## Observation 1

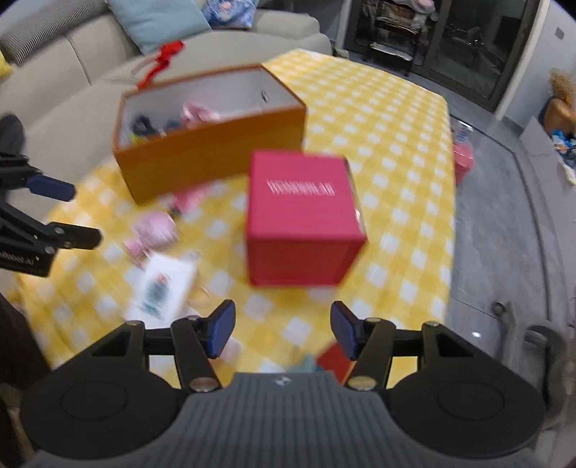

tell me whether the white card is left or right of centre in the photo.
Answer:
left
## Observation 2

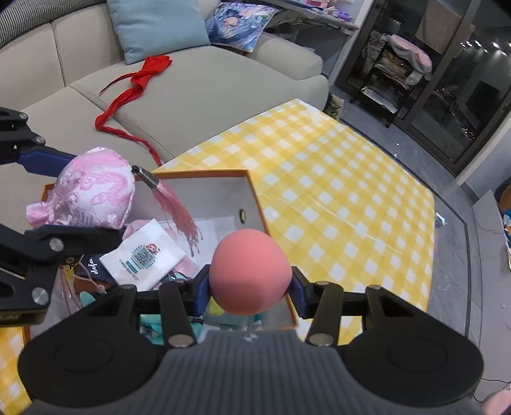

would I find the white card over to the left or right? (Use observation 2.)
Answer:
left
